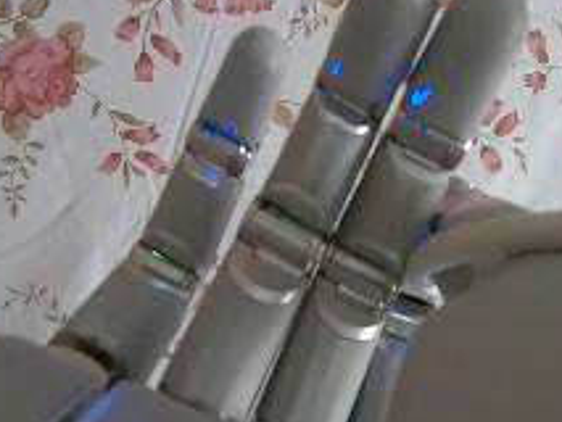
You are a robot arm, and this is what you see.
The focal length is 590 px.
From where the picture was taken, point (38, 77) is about 43.0 centimetres away.
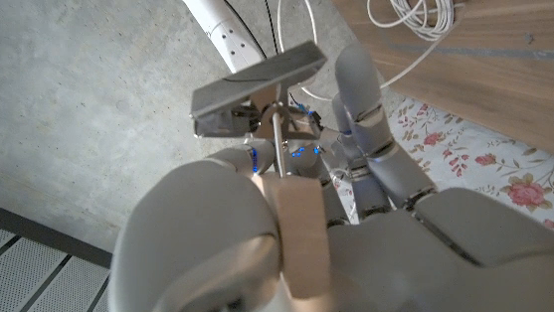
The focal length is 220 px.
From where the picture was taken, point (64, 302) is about 97.3 centimetres away.
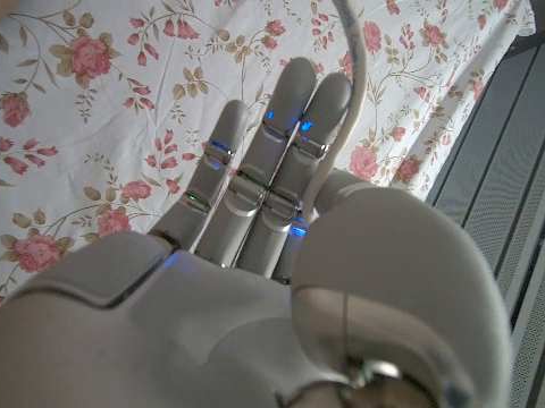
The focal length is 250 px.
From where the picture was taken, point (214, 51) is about 46.1 centimetres away.
